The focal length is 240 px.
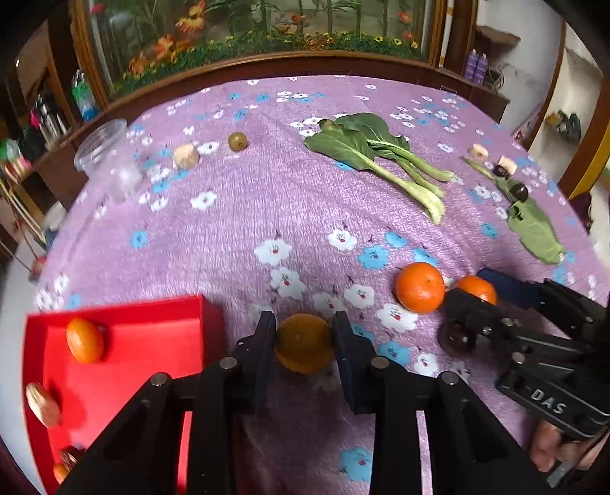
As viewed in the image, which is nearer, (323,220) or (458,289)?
(458,289)

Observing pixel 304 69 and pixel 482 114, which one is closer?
pixel 482 114

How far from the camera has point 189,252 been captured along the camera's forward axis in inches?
6.79

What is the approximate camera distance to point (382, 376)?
0.068 m

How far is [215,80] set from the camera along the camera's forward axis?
796 millimetres

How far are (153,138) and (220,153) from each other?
0.170 meters

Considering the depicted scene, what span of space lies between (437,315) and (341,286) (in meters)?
0.072

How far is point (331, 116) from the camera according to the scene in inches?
11.65

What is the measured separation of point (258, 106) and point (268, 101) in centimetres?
2.6

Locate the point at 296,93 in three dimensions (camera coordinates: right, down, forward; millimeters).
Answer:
(-14, -294, 349)

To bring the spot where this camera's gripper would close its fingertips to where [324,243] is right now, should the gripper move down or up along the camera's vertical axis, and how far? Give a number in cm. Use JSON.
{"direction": "up", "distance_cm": 4.5}

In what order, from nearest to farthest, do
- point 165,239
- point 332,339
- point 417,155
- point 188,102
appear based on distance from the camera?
point 332,339
point 165,239
point 417,155
point 188,102

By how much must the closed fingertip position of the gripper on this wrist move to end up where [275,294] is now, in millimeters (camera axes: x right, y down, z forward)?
(-19, -9, 23)

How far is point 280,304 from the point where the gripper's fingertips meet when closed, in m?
0.025

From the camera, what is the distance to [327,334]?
111mm

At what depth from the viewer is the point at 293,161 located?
8.92 inches

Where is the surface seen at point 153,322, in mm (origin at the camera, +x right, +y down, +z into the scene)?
(-107, 47, 137)

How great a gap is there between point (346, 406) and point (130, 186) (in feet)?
1.005

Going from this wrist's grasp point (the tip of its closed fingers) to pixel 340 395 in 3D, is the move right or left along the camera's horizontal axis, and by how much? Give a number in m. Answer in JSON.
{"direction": "right", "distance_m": 0.021}

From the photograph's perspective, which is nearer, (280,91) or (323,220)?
(323,220)

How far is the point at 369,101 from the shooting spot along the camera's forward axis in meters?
0.339

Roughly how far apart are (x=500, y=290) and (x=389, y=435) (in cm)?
15.5

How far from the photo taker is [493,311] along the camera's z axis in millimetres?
98

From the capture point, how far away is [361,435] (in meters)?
0.103

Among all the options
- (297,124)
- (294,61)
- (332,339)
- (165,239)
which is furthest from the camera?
(294,61)

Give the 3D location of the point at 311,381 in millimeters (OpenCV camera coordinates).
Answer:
(4, 73, 123)

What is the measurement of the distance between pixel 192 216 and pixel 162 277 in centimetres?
6.3
